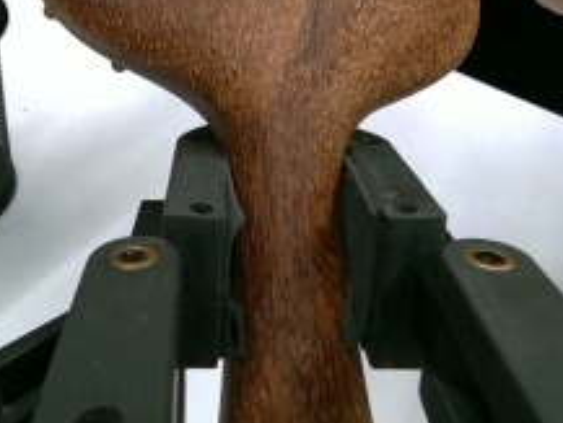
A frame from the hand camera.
### Compute the norm of the vector from point [294, 284] to point [128, 286]. (Unit: centimeters) A rough figure will do. Number only.
3

### If I drew a straight line from point [426, 29] to point [156, 110], how long would it be (centimeters)? A rough figure will do. Number only.
29

### distance camera point [343, 299]
(Unit: centimeters) A rough figure will do. Number only.
8

### What's the camera-distance offset of point [502, 198] beyond point [180, 53] (centimeters)? A rough figure will do. Number only.
30

### What is the distance between point [180, 53] and point [343, 299], measured point to point (centimeters)? A rough figure will do. Number only.
4

### From where the camera sits, does point [426, 29] lie nearer than point [156, 110]?
yes

